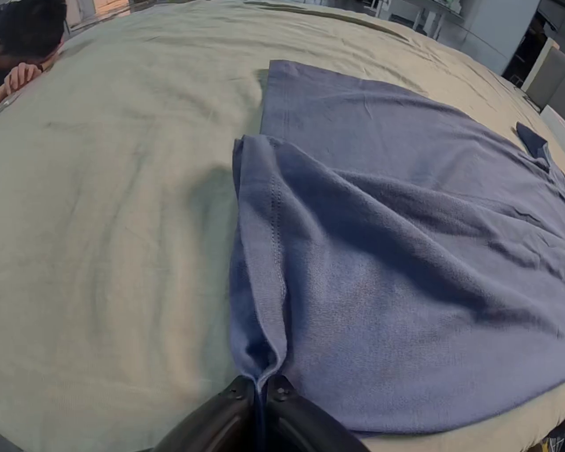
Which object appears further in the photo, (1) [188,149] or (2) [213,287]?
(1) [188,149]

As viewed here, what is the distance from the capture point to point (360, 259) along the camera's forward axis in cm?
13.6

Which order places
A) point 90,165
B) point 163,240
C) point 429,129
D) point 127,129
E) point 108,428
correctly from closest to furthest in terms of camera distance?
1. point 108,428
2. point 163,240
3. point 90,165
4. point 127,129
5. point 429,129

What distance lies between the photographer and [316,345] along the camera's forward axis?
0.109 meters

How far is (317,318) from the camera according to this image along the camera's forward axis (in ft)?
0.366

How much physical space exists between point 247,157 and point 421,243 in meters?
0.112

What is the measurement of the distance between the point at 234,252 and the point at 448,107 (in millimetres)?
316

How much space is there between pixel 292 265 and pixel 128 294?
0.085 m

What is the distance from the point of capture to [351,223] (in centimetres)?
13.8

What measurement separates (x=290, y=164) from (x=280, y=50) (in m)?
0.258

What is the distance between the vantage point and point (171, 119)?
187mm

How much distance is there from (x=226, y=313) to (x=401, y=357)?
9.5 cm

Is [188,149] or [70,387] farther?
[188,149]

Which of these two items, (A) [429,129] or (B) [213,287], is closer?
(B) [213,287]

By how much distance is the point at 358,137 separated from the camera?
7.69 inches

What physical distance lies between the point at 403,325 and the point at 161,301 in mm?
128

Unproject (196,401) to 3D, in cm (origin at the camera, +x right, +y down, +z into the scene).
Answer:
(-3.7, 7.5, 8.7)

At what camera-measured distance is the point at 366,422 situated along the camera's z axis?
0.310 feet

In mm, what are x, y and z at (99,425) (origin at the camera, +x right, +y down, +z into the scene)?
(-86, 90, 70)

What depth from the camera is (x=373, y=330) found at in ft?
0.387

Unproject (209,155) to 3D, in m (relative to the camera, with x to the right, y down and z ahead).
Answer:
(-0.049, -0.049, 0.164)

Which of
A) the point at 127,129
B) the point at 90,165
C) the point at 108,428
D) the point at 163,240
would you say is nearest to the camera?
the point at 108,428

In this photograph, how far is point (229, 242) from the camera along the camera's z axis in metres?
0.130
